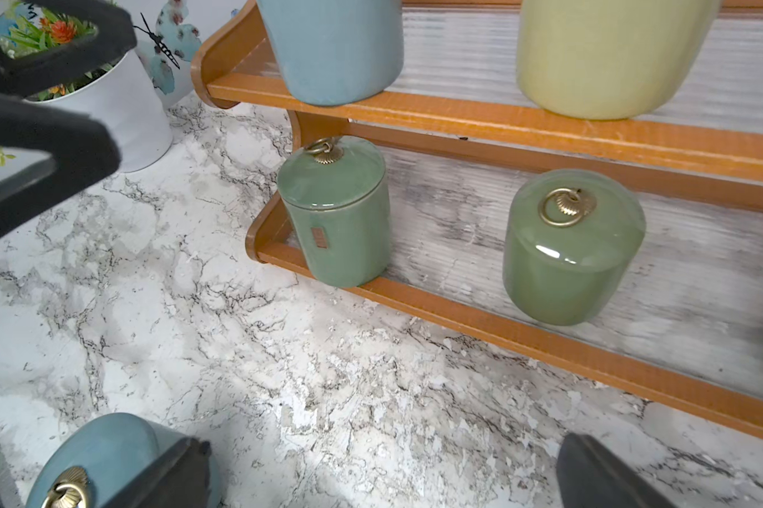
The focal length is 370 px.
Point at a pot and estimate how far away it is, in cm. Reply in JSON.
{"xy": [118, 99], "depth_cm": 42.3}
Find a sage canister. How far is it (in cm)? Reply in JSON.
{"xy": [577, 219], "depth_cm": 20.9}
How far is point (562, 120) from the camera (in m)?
0.176
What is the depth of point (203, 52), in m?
0.253
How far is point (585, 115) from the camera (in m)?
0.172
